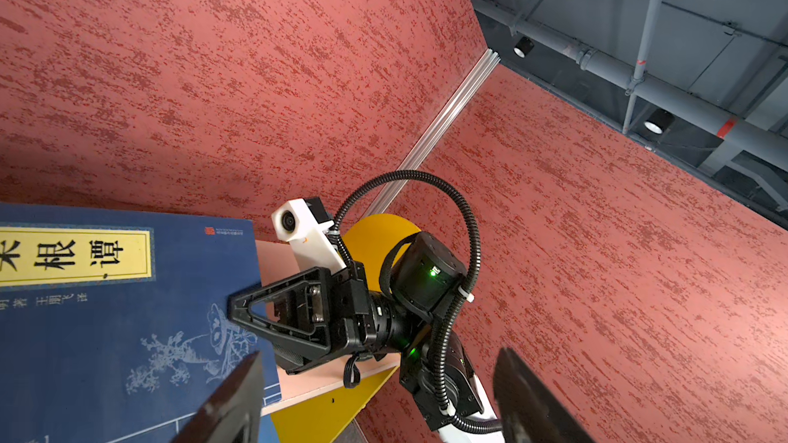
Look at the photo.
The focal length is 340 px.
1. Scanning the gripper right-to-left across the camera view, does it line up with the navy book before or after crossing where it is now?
after
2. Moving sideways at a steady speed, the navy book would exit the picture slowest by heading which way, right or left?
right
